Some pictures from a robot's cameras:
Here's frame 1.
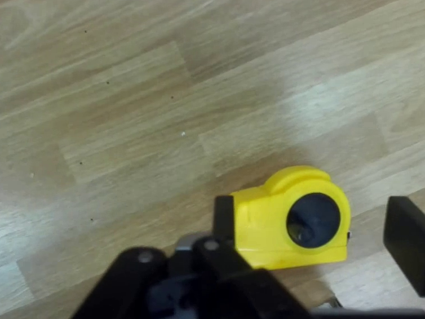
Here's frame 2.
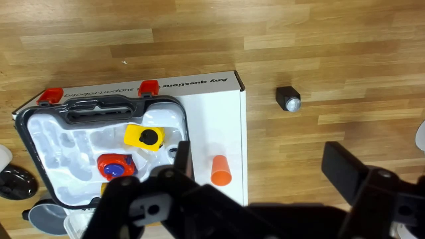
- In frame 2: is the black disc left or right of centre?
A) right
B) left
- B) left
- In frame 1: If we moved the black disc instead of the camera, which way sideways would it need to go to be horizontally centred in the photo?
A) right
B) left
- B) left
